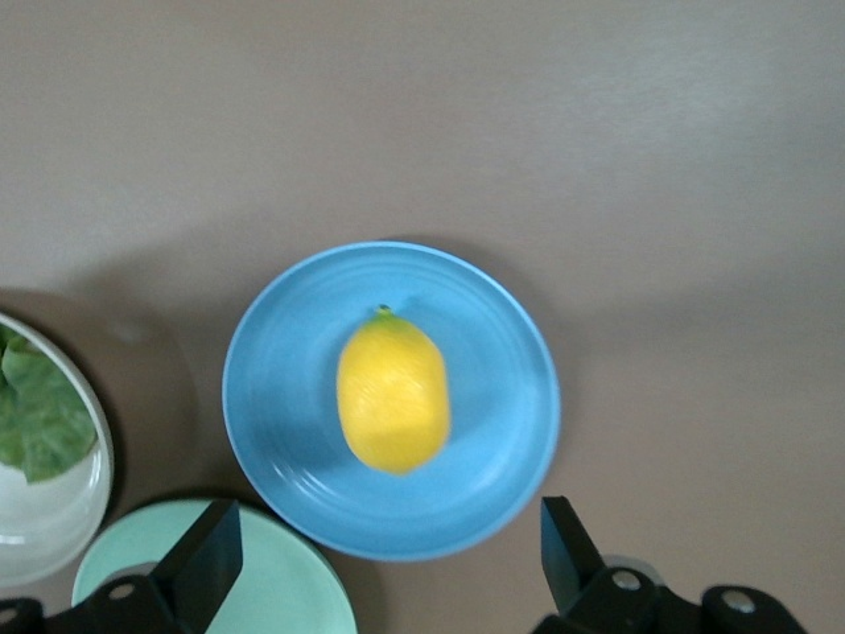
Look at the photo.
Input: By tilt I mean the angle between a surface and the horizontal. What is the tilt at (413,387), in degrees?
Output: 24
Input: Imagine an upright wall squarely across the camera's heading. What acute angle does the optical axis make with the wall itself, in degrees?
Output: 13
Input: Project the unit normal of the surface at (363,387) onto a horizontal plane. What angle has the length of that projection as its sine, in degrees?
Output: 27
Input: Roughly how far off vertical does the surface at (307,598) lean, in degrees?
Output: 81
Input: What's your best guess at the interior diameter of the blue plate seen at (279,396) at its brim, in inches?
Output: 7
